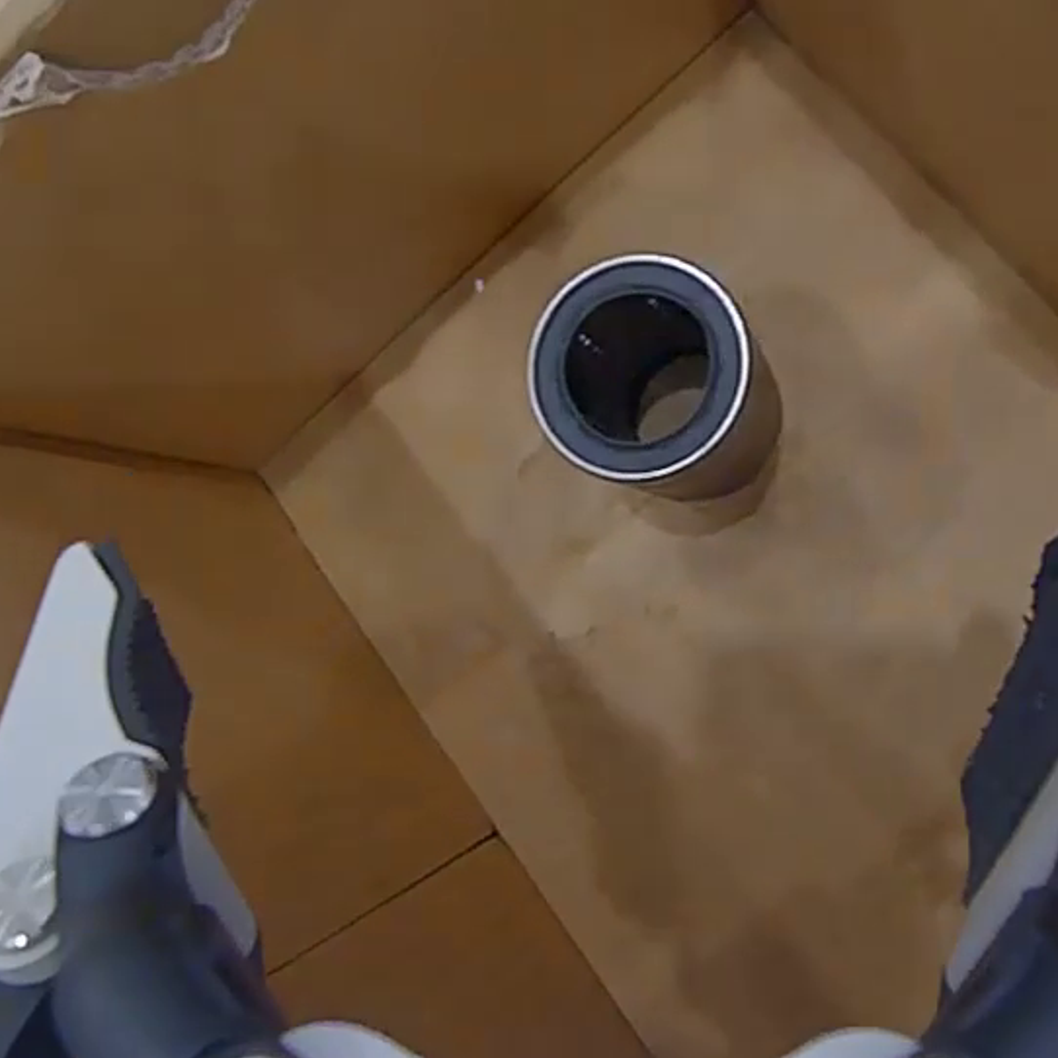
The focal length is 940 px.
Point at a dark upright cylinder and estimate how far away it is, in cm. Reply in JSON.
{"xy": [651, 389], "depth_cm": 25.3}
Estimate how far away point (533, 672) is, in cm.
27.9
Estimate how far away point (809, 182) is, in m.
0.269
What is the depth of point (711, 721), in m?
0.263
